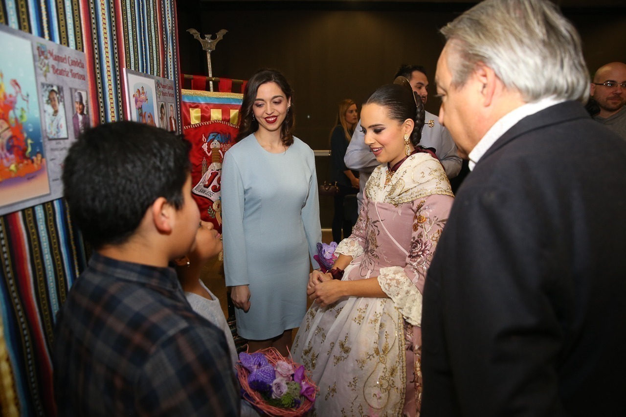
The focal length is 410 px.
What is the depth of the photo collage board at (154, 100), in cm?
158.6
